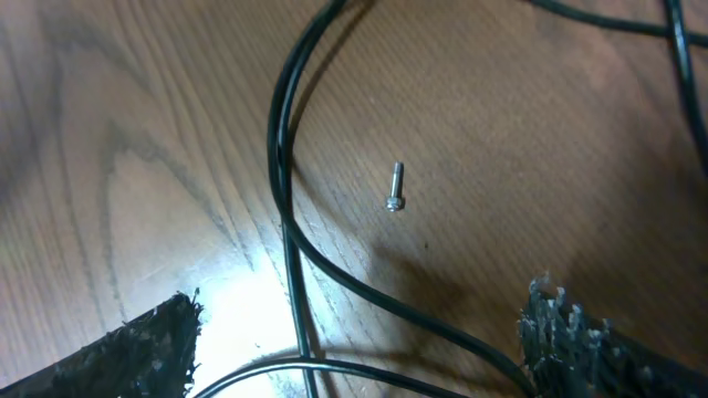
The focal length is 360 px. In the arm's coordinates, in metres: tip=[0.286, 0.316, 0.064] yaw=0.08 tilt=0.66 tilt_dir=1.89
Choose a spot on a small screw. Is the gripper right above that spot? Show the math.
Small screw: at (394, 200)
Where the gripper would land: (379, 305)
Offset right in the image ≈ 0.008 m
Offset up in the image ≈ 0.049 m
Image right, in the arm's axes = (cos(yaw), sin(yaw)) = (cos(0.08), sin(0.08)) = (0.997, 0.080)
Image up, in the arm's axes = (-sin(yaw), cos(yaw)) = (-0.080, 0.997)
Move = offset right * image right + offset up * image up = 0.008 * (0.997, 0.080) + 0.049 * (-0.080, 0.997) = (0.004, 0.049) m
Target = tip + move = (0.286, 0.316) + (0.004, 0.049) = (0.290, 0.365) m
Length of the move = sqrt(0.004^2 + 0.049^2) = 0.049 m
Lined up (within 0.02 m)? 0.049 >= 0.02, so no
